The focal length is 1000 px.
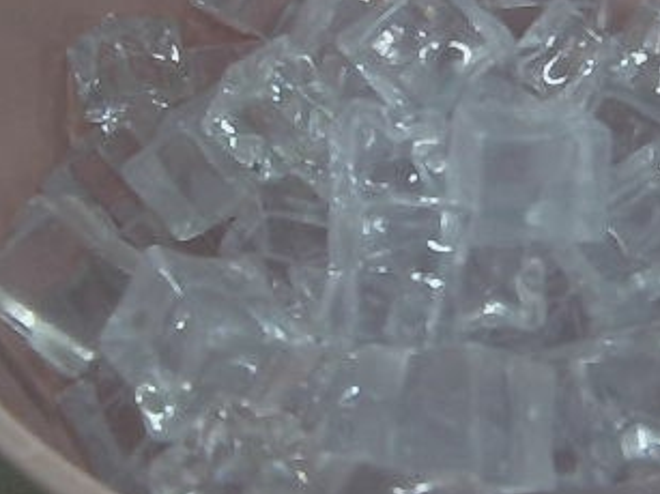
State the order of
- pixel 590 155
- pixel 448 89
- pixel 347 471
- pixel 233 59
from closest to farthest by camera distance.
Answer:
pixel 347 471
pixel 590 155
pixel 448 89
pixel 233 59

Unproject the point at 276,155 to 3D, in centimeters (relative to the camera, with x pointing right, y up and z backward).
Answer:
(-1.0, 1.8, -19.6)

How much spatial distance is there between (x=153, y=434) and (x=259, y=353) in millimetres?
19

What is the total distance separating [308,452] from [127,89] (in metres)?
0.09

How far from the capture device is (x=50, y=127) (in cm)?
20.7

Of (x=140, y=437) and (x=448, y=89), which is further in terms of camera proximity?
(x=448, y=89)

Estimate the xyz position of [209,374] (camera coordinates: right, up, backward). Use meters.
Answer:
(-0.018, -0.019, -0.156)

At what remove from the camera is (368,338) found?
0.17 m

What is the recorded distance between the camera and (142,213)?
0.19 meters

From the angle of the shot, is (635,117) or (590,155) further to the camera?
(635,117)

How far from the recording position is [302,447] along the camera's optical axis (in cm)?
14.9

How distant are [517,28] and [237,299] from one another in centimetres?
10.7

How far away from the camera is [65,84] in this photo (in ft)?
0.69

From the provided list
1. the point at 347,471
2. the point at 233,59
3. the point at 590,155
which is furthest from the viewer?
the point at 233,59

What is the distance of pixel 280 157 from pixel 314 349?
4.9 centimetres

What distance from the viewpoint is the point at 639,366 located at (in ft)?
0.52

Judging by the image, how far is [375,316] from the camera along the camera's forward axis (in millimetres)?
171

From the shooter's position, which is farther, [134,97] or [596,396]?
[134,97]

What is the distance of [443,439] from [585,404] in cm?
2.6

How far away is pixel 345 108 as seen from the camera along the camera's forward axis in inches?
7.66

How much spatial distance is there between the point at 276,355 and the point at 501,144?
5.5cm

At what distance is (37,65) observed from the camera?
0.21 m

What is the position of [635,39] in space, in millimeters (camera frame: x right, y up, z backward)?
(67, 46, -214)
